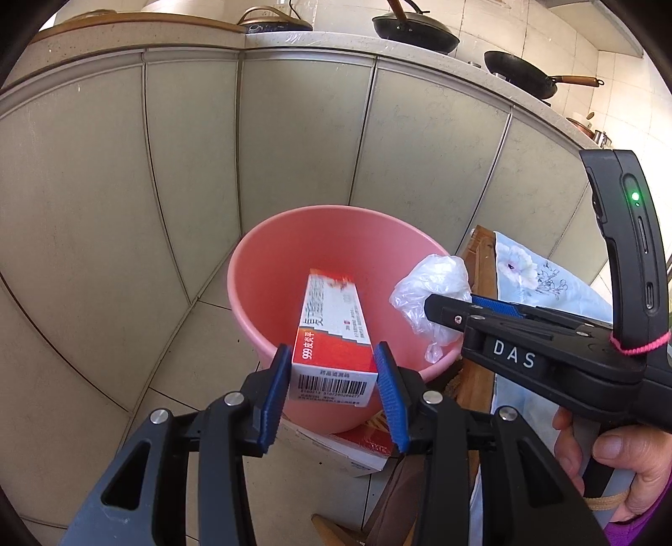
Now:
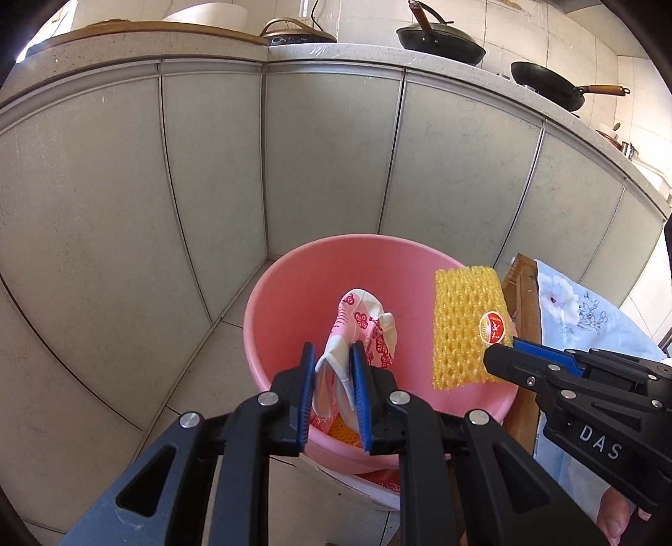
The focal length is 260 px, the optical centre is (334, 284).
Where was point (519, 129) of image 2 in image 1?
[487, 114]
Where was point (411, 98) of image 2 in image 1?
[382, 84]
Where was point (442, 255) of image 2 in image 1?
[402, 224]
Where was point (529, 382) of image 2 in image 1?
moved
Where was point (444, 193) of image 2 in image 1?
[412, 173]
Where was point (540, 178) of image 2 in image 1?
[506, 160]
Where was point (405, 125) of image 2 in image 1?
[374, 109]
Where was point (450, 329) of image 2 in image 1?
moved
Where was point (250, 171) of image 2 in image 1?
[225, 155]
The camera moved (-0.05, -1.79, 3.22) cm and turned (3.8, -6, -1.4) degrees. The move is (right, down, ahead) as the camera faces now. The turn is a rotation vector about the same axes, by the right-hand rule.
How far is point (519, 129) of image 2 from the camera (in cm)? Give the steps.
In image 1: (487, 114)
Lens distortion: too large to triangulate
Estimated depth ≈ 44.9 cm
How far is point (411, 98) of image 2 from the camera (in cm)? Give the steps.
In image 1: (382, 84)
Lens distortion: too large to triangulate
Estimated depth ≈ 49.8 cm
